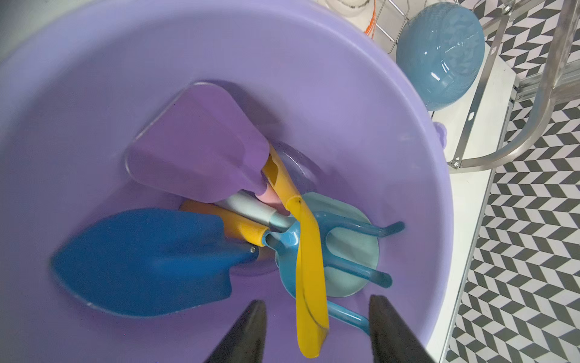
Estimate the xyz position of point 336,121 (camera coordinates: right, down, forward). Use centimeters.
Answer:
(2.1, -4.4, 13.7)

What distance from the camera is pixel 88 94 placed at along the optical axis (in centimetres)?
7.4

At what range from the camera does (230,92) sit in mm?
117

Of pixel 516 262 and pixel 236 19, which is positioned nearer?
pixel 236 19

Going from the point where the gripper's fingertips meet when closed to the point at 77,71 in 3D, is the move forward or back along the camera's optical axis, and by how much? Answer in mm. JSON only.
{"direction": "back", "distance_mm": 26}

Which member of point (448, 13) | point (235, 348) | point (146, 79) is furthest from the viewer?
point (448, 13)

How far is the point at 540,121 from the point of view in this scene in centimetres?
20.1

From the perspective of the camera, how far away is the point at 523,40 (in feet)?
1.246

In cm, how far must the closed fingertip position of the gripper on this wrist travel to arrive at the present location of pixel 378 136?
10.1

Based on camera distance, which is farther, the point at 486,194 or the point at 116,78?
the point at 486,194

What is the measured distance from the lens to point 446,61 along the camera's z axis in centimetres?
23.4

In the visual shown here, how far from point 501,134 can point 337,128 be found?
0.521 meters

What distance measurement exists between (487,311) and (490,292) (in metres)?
0.037

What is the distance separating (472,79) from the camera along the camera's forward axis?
0.254 meters

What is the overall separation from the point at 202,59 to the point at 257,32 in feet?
0.089

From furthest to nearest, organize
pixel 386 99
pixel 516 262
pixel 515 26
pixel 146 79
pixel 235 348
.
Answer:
1. pixel 516 262
2. pixel 515 26
3. pixel 386 99
4. pixel 146 79
5. pixel 235 348

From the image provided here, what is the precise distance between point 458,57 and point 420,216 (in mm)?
218

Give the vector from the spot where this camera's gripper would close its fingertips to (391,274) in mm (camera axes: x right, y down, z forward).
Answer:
(66, 10, 64)

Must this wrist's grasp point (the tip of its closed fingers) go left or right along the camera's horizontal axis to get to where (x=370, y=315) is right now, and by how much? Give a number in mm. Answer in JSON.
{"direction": "right", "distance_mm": 25}

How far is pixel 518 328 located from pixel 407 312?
0.424 m

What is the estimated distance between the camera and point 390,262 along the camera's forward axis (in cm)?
16.0

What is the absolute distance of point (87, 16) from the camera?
65 millimetres

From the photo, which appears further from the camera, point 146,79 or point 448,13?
point 448,13

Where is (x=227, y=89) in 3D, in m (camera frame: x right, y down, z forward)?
(-0.044, -0.053, 0.114)

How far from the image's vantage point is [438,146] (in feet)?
0.398

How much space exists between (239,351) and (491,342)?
1.853ft

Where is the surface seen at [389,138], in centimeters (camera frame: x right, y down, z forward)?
(5.2, -3.0, 12.6)
